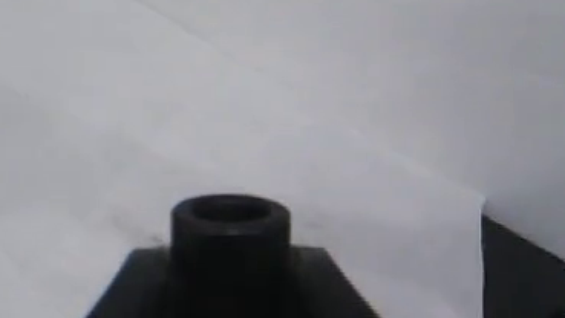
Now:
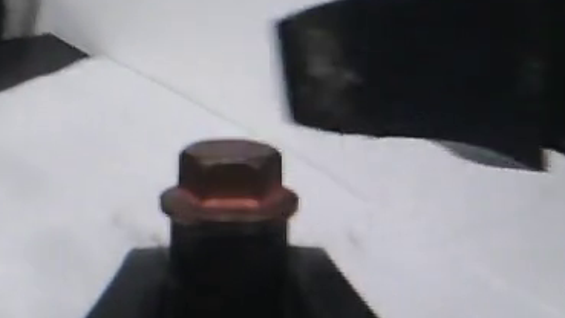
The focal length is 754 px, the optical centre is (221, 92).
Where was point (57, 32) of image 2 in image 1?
out of view
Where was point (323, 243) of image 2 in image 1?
[199, 104]
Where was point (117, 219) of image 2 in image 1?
out of view
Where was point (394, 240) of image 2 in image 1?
[267, 102]
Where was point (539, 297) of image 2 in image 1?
[398, 153]
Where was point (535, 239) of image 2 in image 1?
[397, 99]
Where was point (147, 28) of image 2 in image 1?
out of view
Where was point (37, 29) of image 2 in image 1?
out of view
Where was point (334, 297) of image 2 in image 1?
on the gripper
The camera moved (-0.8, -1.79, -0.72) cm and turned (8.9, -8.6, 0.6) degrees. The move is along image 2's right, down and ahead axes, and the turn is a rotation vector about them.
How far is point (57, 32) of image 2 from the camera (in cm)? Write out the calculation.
In image 1: out of view, so can't triangulate
Estimated depth ≈ 81.5 cm
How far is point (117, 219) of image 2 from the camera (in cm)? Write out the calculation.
In image 1: out of view, so can't triangulate
Estimated depth ≈ 56.2 cm
